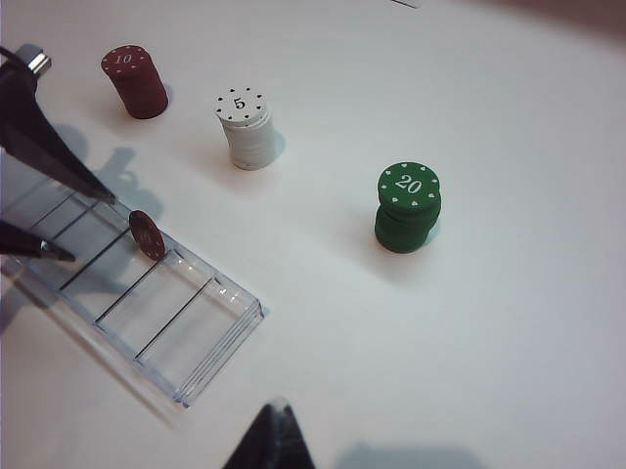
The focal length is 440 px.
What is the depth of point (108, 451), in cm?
26.1
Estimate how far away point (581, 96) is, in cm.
39.2
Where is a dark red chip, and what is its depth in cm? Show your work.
Pixel: (144, 230)
Endpoints: (132, 211), (160, 257)
Span in pixels = √((160 - 132)² + (257 - 211)²) = 54 px
Real span ≈ 3.7 cm
Distance = focal length × real span / span in pixels = 440 × 3.7 / 54 = 30.1 cm
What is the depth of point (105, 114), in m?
0.423
